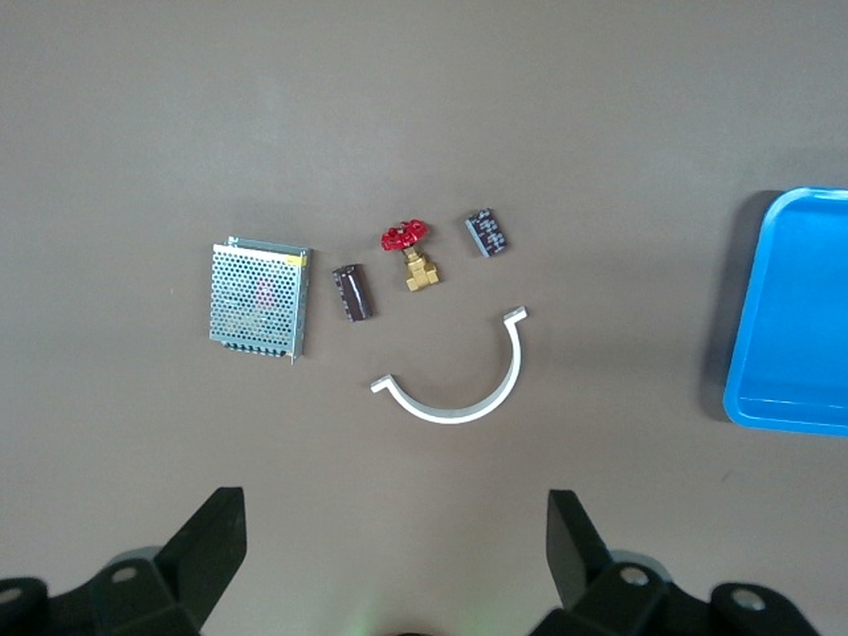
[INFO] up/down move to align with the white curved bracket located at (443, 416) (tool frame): 8.6 centimetres down
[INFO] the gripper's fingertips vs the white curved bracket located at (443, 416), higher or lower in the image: lower
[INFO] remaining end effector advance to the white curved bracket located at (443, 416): 43.7 centimetres
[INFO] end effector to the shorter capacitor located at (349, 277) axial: 41.6 centimetres
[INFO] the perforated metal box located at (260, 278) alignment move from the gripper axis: 17.5 centimetres left, 7.6 centimetres up
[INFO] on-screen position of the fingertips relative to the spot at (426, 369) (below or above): below
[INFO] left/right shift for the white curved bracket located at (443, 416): 2.7 centimetres right
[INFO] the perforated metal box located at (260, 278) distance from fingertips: 44.9 centimetres
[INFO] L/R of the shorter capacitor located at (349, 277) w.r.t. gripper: left
